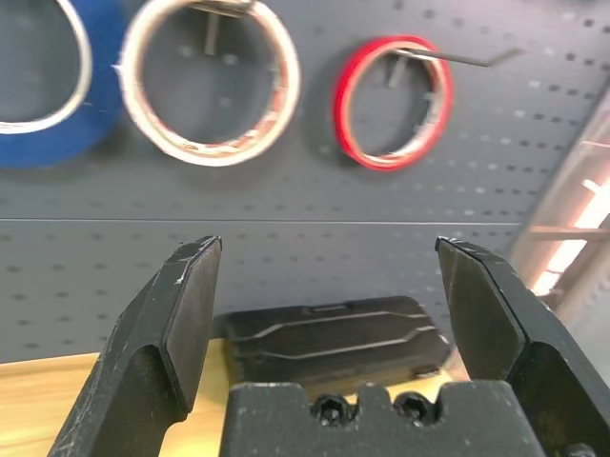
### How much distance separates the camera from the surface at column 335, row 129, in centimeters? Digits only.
25.3

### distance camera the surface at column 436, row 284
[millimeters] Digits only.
393

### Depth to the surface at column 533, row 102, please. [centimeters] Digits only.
30.9

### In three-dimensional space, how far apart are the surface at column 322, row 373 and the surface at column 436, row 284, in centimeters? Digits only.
17.2

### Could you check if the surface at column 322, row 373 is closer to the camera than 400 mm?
yes

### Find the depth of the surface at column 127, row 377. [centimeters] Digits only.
7.1

